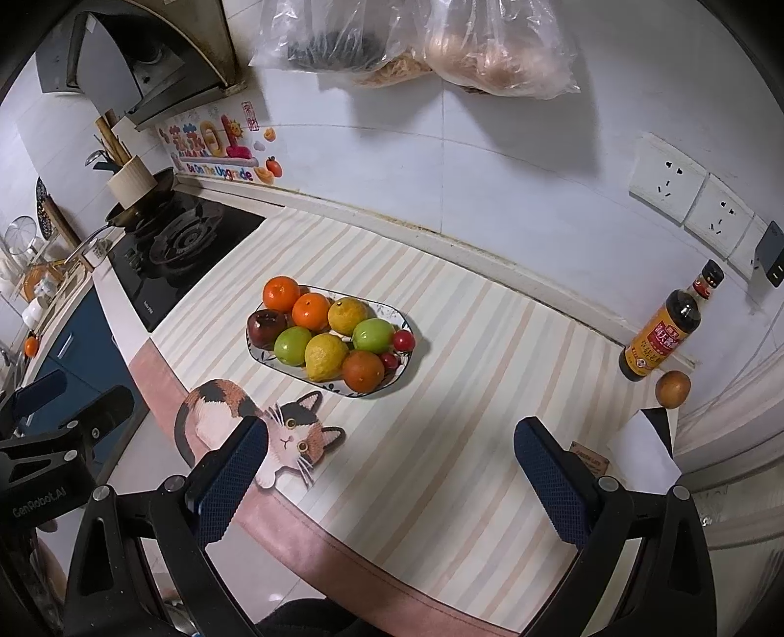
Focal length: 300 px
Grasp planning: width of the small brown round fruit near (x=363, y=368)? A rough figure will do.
About 5 centimeters.

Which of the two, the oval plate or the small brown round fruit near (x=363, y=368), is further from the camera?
The oval plate is further away.

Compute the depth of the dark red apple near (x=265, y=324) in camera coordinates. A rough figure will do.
Depth: 42 centimeters.

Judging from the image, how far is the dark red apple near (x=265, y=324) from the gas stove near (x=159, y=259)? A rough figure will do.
Roughly 49 centimeters in a straight line.

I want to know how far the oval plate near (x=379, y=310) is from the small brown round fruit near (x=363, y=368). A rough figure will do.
Approximately 13 centimeters.

